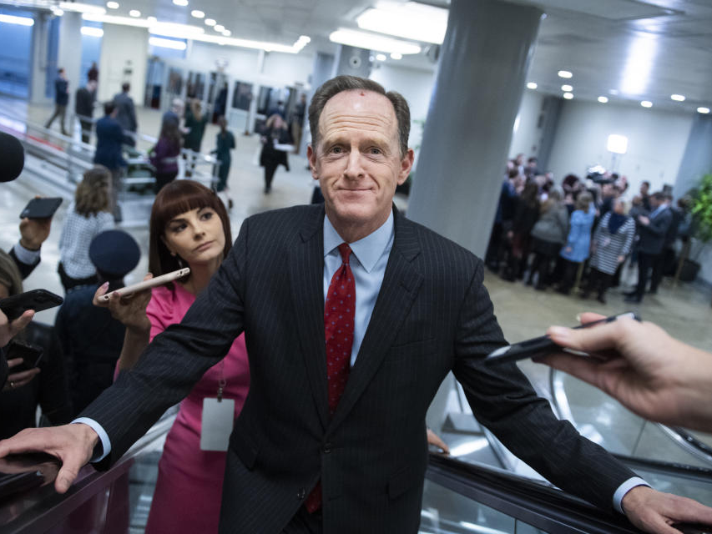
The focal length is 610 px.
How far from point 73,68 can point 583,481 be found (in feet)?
85.2

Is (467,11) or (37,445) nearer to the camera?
(37,445)

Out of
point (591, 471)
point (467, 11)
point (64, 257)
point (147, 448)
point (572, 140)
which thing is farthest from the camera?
point (572, 140)

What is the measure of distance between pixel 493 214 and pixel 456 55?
1.30 meters

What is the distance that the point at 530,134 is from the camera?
2145cm

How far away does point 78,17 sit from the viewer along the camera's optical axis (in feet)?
72.6

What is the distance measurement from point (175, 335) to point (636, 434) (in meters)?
5.45

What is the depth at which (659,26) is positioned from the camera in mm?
4807

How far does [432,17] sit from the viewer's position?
6.68 meters

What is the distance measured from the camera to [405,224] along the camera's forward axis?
1625mm

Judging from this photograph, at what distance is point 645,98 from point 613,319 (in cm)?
1452

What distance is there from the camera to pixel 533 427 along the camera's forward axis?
1.43 metres

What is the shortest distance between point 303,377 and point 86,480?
66 cm

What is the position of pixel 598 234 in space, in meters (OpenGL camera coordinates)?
(4.04, 0.53, -10.16)

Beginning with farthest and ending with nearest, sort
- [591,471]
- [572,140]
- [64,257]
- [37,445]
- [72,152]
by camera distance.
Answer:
1. [572,140]
2. [72,152]
3. [64,257]
4. [591,471]
5. [37,445]

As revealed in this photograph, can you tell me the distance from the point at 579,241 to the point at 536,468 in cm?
937

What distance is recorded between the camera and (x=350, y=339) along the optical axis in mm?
1503

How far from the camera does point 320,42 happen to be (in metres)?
14.3

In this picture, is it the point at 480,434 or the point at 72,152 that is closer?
the point at 480,434

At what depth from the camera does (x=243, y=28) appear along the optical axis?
542 inches

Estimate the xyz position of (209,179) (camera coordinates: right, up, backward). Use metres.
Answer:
(-2.75, 1.64, -11.44)

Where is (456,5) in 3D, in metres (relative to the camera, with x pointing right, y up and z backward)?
(0.72, 1.87, -4.36)

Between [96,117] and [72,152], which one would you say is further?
[96,117]
